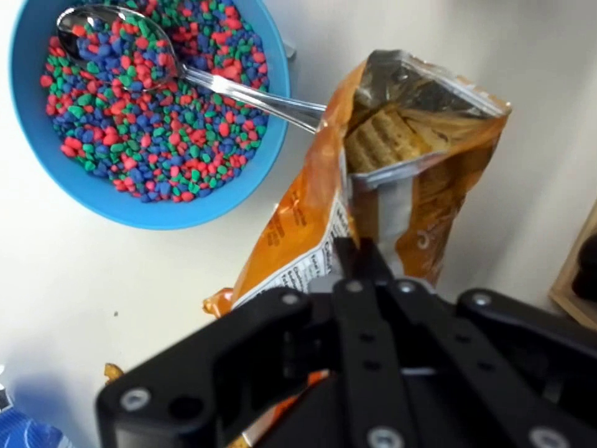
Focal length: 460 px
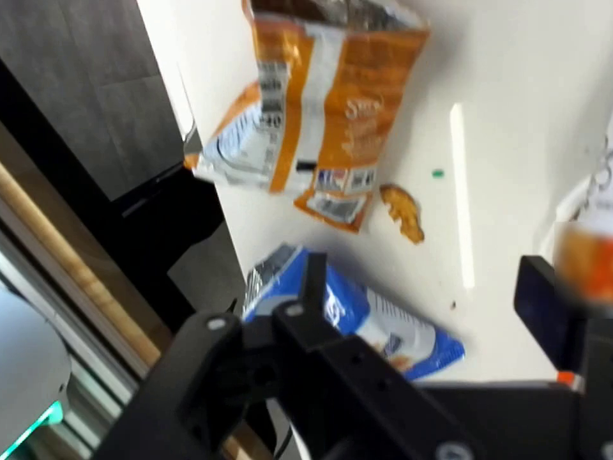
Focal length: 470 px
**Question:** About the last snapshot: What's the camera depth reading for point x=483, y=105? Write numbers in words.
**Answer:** Thirty-two centimetres.

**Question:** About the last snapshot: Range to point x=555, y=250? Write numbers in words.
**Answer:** Thirty-four centimetres.

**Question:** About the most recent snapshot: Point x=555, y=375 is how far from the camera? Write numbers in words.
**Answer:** Forty centimetres.

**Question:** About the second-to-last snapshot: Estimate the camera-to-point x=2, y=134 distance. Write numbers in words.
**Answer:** Thirty-six centimetres.

